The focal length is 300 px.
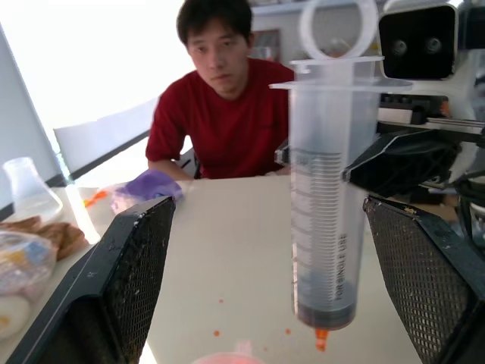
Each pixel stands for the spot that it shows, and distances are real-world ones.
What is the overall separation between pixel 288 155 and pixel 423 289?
0.319 feet

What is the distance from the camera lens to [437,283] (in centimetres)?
6.5

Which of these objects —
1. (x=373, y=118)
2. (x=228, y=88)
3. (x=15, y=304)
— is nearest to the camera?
(x=373, y=118)

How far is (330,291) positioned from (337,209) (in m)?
0.05

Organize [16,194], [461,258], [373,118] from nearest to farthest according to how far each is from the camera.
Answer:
[461,258]
[373,118]
[16,194]

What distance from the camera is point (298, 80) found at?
0.453 feet

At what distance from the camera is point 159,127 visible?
3.274 feet

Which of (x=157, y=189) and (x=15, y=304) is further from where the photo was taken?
(x=157, y=189)

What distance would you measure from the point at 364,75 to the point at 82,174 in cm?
120.6

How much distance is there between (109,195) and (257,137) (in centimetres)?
46.1

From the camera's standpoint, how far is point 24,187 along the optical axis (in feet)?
1.97

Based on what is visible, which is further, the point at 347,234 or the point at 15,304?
the point at 15,304

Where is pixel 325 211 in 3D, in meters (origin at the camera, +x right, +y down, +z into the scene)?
(0.040, 0.014, 0.142)

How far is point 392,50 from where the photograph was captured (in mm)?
173

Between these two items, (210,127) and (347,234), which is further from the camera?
(210,127)

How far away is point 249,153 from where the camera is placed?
0.97m

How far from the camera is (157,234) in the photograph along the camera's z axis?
8.3 cm

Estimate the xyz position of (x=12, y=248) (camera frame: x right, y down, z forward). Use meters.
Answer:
(-0.315, 0.091, 0.407)

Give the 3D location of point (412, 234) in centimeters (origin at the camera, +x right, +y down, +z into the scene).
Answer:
(4.3, 1.3, 7.5)

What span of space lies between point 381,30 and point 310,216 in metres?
0.12

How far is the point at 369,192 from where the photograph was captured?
13.4cm

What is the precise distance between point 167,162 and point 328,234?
955 mm

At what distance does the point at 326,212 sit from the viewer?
14.2cm
